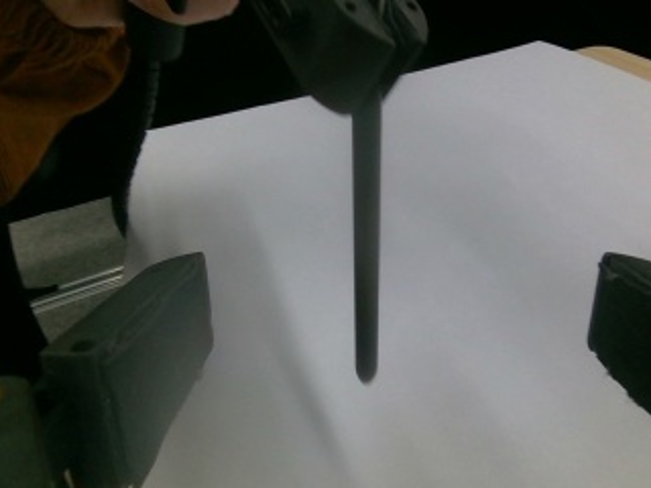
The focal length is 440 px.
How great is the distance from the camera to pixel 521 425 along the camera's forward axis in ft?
0.62

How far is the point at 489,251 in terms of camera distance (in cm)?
27.2

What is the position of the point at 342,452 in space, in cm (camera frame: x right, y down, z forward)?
(0.8, 9.2, 19.4)

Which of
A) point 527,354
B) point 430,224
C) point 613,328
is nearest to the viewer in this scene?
point 613,328

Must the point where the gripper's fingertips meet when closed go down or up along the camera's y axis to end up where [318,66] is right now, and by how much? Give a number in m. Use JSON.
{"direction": "up", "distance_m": 0.047}

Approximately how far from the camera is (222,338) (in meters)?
0.25

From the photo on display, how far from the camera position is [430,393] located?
0.21m

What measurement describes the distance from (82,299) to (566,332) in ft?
4.39

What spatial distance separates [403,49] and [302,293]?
0.624 feet

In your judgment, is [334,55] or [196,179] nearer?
[334,55]

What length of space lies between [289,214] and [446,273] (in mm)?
127

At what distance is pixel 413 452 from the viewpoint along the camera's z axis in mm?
188

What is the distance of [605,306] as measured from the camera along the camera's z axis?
8.4cm

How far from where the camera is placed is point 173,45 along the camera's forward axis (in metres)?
0.20

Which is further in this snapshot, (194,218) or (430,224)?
(194,218)

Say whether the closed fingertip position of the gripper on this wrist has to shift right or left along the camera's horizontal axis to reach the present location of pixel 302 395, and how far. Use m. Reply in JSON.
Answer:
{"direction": "left", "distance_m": 0.029}

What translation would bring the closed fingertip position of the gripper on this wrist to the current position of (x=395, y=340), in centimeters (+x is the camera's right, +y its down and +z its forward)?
(2.0, 4.5, 12.2)

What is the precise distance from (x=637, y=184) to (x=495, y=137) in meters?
0.12

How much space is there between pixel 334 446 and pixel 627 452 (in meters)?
0.12

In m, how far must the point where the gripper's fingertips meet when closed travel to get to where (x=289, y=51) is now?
0.06

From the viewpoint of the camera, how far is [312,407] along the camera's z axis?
21.3cm

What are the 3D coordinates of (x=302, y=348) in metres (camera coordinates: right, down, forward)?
(-0.012, 0.056, 0.240)

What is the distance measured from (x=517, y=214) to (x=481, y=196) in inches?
1.26

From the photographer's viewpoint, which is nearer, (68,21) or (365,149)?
(365,149)

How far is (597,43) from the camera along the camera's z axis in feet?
3.18

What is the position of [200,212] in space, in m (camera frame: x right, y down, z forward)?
(-0.096, -0.025, 0.351)

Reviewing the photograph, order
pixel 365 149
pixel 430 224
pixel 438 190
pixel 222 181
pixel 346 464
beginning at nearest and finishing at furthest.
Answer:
1. pixel 365 149
2. pixel 346 464
3. pixel 430 224
4. pixel 438 190
5. pixel 222 181
